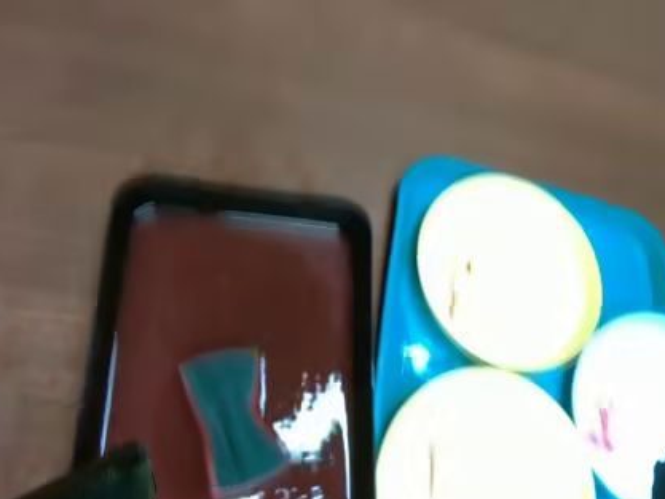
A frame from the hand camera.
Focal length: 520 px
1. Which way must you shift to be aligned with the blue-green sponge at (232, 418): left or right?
left
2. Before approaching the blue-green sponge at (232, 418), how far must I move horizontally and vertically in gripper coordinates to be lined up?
left: 12.3 centimeters / down: 17.2 centimeters
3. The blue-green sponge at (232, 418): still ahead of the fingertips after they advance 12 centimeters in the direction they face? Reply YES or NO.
YES
